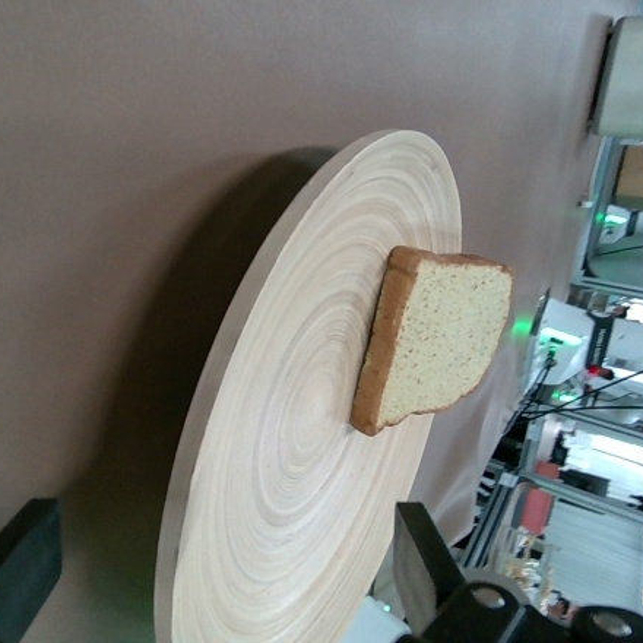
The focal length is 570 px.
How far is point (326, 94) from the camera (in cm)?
26.7
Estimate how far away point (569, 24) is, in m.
0.799
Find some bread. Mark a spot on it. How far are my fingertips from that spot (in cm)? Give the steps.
Where the fingertips would meet: at (229, 512), depth ≈ 16.4 cm
Bread: at (443, 306), depth ≈ 35.0 cm
Forward = object depth - fingertip depth = 35.0 - 16.4 = 18.6 cm
Right of the fingertips ≈ 12.1 cm
Down from the fingertips ≈ -5.8 cm
Straight-line distance = sqrt(forward^2 + right^2 + down^2) = sqrt(18.6^2 + 12.1^2 + (-5.8)^2) = 22.9 cm
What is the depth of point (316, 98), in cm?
26.0
